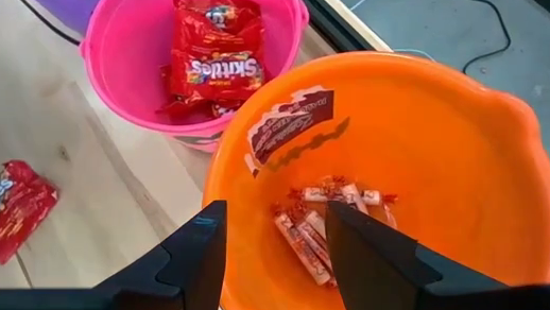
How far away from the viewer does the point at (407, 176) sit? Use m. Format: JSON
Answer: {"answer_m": 0.254}
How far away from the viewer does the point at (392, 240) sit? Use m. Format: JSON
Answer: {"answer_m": 0.079}
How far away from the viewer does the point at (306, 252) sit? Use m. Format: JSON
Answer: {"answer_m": 0.274}
